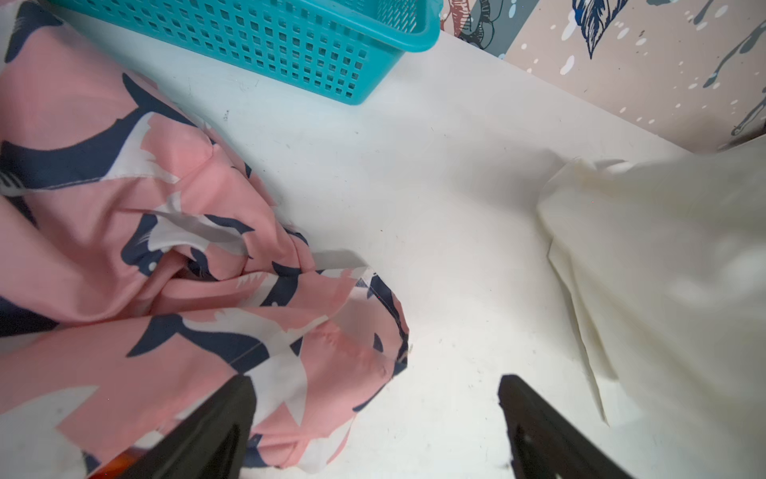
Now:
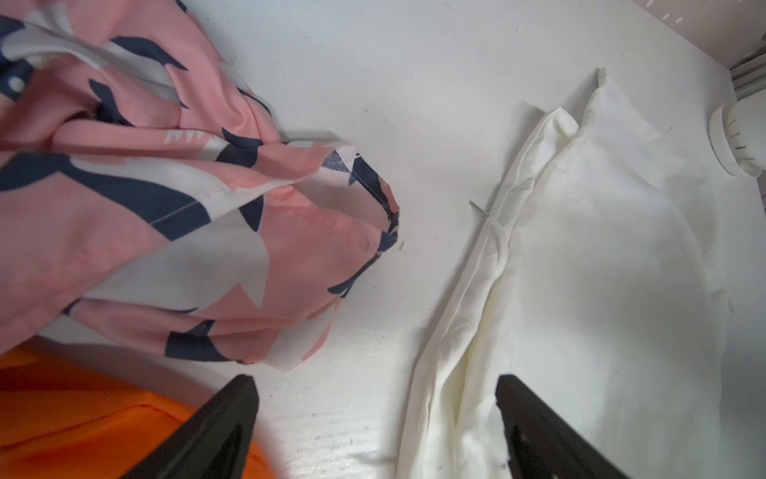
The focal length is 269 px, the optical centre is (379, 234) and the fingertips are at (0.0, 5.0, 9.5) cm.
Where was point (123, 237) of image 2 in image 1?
[210, 375]
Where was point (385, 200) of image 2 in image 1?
[397, 315]
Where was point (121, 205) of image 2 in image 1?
[212, 353]
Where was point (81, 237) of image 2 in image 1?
[185, 379]
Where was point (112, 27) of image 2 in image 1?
[206, 205]
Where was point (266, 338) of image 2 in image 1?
[300, 447]
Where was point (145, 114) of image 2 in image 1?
[226, 271]
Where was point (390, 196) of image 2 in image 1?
[401, 313]
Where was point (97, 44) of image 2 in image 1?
[195, 215]
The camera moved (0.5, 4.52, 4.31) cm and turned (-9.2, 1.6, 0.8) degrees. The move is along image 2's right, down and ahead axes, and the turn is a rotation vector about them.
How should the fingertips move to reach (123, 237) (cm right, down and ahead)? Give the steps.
In image 1: (210, 375)
Lens distortion: small, but non-square pixels can throw off triangulation
Depth ≈ 10.4 cm
Right of the camera = (x - centre x) · depth / focal length = (123 - 379) · 10.4 / 269 = -9.9 cm
Down from the camera = (y - centre y) · depth / focal length = (237 - 234) · 10.4 / 269 = 0.1 cm
Offset = (right, down, depth) - fingertips = (-9.9, 0.1, 10.4) - (0.0, 5.0, 9.5) = (-9.9, -4.9, 0.9) cm
Between the fingers? no
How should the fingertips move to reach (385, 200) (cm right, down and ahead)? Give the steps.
In image 1: (397, 315)
Lens distortion: small, but non-square pixels can throw off triangulation
Depth ≈ 18.6 cm
Right of the camera ≈ 0.4 cm
Down from the camera ≈ -2.2 cm
Offset = (right, down, depth) - fingertips = (0.4, -2.2, 18.6) - (0.0, 5.0, 9.5) = (0.4, -7.2, 9.1) cm
Between the fingers? no
